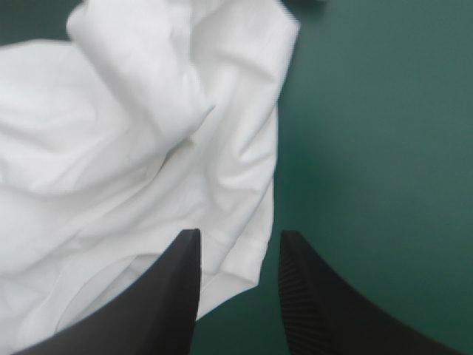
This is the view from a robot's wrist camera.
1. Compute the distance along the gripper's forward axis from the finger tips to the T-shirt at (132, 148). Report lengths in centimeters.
Roughly 11.1 cm
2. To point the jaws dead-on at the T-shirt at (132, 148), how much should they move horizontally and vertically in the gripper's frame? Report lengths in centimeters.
Left 6.5 cm and up 0.0 cm
